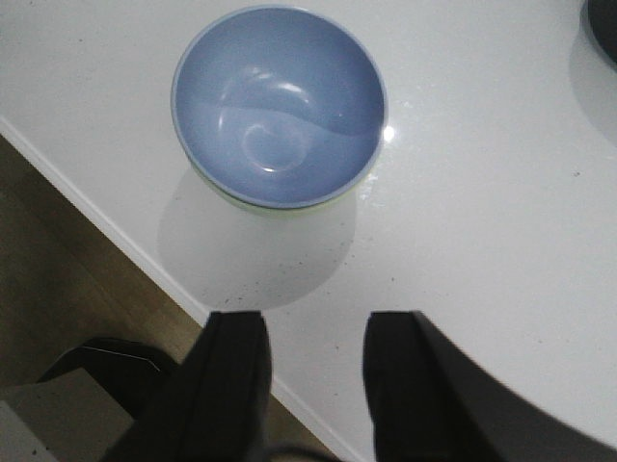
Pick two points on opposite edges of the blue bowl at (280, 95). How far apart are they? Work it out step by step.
True size ≈ 13.4 cm
Edges: (172, 107), (385, 107)
Size in the image = 385 − 172 = 213 px
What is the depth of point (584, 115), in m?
0.385
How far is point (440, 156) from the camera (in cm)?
36.9
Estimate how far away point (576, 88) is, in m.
0.395
